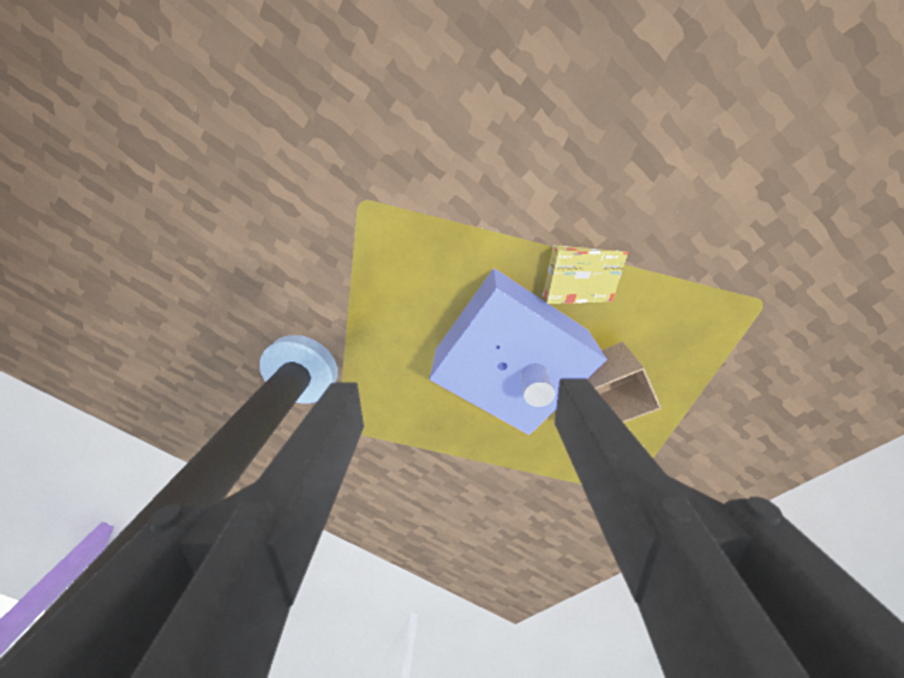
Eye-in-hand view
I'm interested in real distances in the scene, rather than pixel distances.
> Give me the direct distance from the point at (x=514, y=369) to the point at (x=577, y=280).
Roughly 10.8 cm.
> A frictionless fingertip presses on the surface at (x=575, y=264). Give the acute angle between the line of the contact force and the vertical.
Roughly 19 deg.
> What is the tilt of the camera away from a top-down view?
Roughly 28 deg.
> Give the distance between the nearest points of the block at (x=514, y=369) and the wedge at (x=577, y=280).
Roughly 0.5 cm.
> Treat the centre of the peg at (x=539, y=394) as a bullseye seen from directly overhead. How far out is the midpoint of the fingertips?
Roughly 13.3 cm.
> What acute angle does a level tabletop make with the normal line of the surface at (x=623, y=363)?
Roughly 0 deg.
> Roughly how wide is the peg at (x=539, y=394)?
Roughly 2.7 cm.
